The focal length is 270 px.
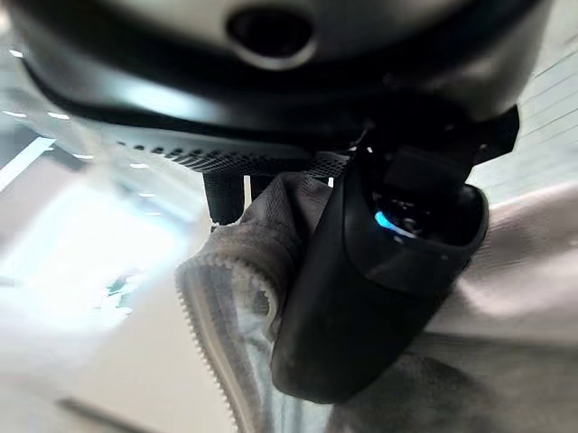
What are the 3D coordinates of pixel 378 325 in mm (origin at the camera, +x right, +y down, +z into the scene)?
(19, 24, 67)

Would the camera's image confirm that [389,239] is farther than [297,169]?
No

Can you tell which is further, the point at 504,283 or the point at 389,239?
the point at 504,283

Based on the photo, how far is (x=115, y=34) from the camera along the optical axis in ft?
0.146

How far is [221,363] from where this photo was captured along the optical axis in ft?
0.319

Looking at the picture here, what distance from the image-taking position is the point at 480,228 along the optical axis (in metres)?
0.057

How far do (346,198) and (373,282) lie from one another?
0.79 inches

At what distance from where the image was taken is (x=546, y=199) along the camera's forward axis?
3.44 inches

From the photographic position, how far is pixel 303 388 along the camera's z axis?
3.31 inches

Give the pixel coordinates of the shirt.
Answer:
(230, 280)

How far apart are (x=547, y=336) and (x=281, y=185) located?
0.082m

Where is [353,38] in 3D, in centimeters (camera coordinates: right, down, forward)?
(0.9, -3.3, 4.8)

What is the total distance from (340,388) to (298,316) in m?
0.029

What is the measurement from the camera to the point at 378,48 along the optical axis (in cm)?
4.9

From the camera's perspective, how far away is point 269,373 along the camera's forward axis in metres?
0.096

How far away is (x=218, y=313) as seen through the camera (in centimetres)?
9.1

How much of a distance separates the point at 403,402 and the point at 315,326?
3.7 centimetres
